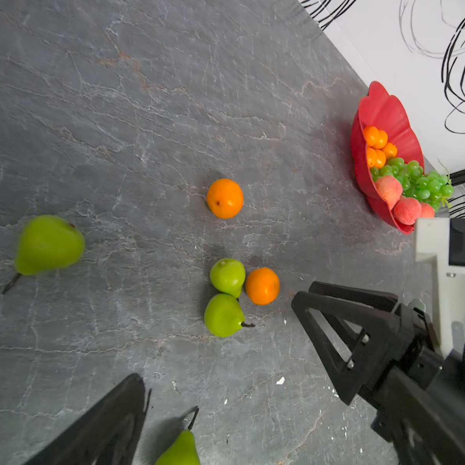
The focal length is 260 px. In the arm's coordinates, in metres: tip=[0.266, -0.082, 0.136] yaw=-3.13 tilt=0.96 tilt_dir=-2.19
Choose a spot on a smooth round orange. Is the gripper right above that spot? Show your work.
Smooth round orange: at (224, 194)
Going straight down, the gripper lands at: (148, 348)
Offset right in the image ≈ 0.042 m
Offset up in the image ≈ 0.115 m
Image right, in the arm's axes = (cos(yaw), sin(yaw)) = (cos(-3.13), sin(-3.13)) = (-1.000, -0.012)
Image up, in the arm's axes = (-sin(yaw), cos(yaw)) = (0.012, -1.000)
Move = offset right * image right + offset up * image up = 0.042 * (-1.000, -0.012) + 0.115 * (0.012, -1.000) = (-0.041, -0.116) m
Goal = tip + move = (0.266, -0.082) + (-0.041, -0.116) = (0.225, -0.198) m
Length of the move = sqrt((-0.041)^2 + (-0.116)^2) = 0.123 m
Lined up (within 0.02 m)? 0.123 >= 0.02, so no
